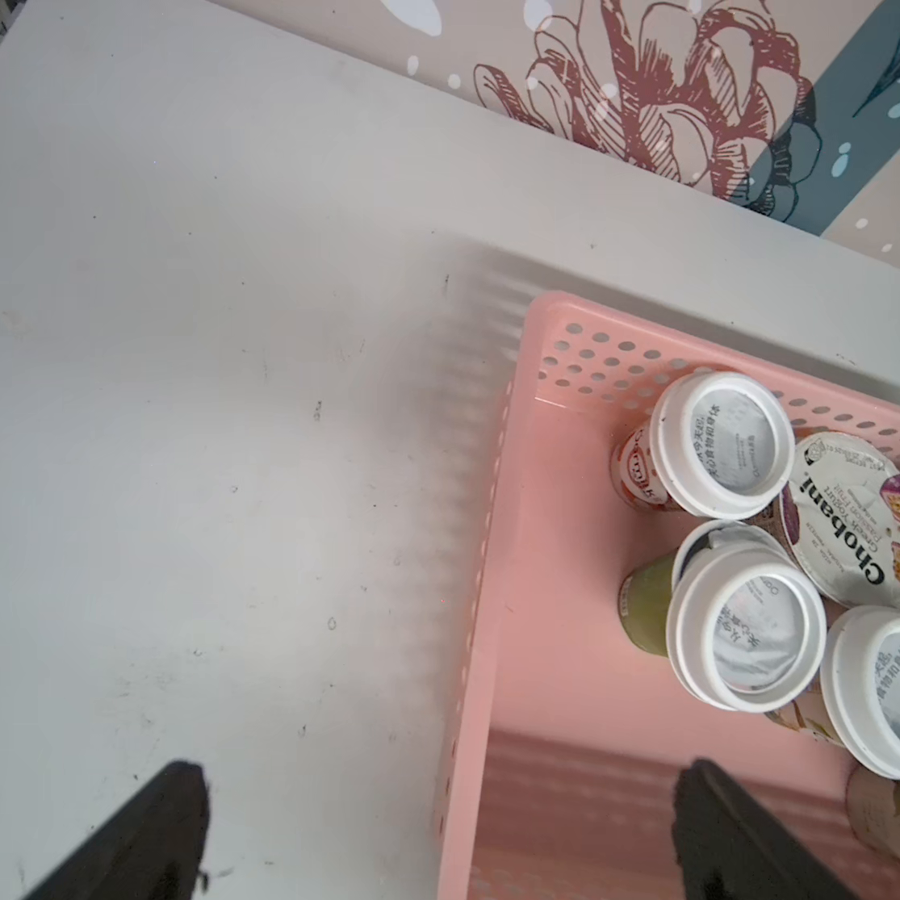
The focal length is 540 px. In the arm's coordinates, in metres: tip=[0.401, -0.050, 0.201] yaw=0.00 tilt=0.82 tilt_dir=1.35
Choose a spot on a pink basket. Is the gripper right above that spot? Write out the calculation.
Pink basket: pixel (577, 731)
Going straight down, the gripper lands at: (354, 707)
Offset right in the image ≈ 0.118 m
Offset up in the image ≈ -0.013 m
Image right, in the arm's axes = (cos(yaw), sin(yaw)) = (cos(0.00), sin(0.00)) = (1.000, 0.000)
Image up, in the arm's axes = (-sin(yaw), cos(yaw)) = (0.000, 1.000)
Move = offset right × image right + offset up × image up = 0.118 × (1.000, 0.000) + (-0.013) × (0.000, 1.000) = (0.118, -0.013) m
Target = tip + move = (0.401, -0.050) + (0.118, -0.013) = (0.519, -0.063) m
Distance to move = √(0.118² + (-0.013)²) = 0.119 m
Lined up (within 0.02 m)? 0.119 ≥ 0.02, so no
